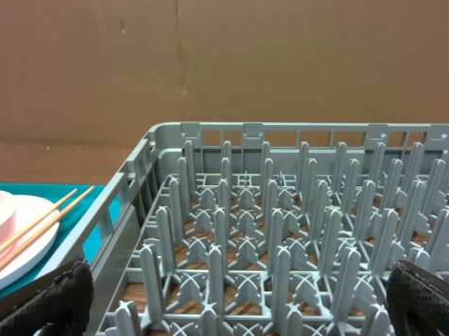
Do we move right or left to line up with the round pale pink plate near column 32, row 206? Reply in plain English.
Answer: For the round pale pink plate near column 32, row 206, it's left.
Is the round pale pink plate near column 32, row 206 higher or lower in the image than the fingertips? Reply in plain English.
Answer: The round pale pink plate near column 32, row 206 is higher in the image.
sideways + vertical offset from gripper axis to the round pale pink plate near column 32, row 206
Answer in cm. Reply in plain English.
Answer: The alignment correction needed for the round pale pink plate near column 32, row 206 in the gripper's frame is 26.7 cm to the left and 14.5 cm down.
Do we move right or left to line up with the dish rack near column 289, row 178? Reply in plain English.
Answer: For the dish rack near column 289, row 178, it's right.
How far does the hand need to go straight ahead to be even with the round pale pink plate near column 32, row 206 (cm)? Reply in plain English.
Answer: Approx. 26.3 cm.
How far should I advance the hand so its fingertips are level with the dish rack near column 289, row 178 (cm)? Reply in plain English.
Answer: Roughly 35.6 cm ahead of the tips.
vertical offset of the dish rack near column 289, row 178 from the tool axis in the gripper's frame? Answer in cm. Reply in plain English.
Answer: The up/down move of the end effector in its own frame that lines it up with the dish rack near column 289, row 178 is 15.1 cm down.
